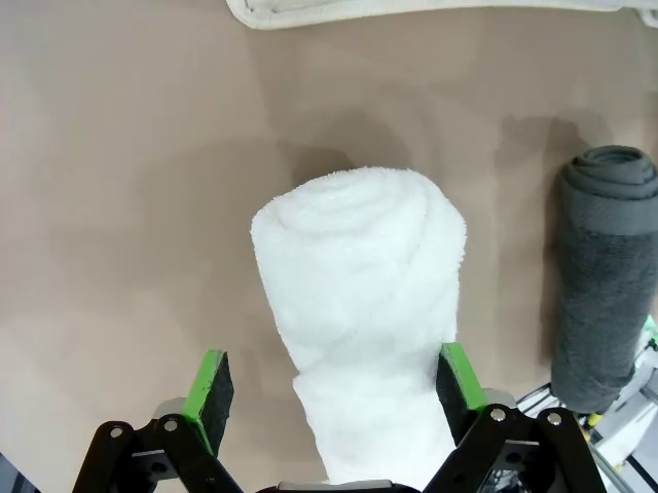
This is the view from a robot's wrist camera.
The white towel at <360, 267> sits 0.121 meters from the camera.
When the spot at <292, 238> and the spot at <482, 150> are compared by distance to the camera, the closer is the spot at <292, 238>.
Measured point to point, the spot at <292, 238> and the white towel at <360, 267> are 0.025 meters apart.
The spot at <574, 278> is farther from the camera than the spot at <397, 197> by 0.077 meters.
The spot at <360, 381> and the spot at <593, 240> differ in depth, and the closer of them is the spot at <360, 381>.
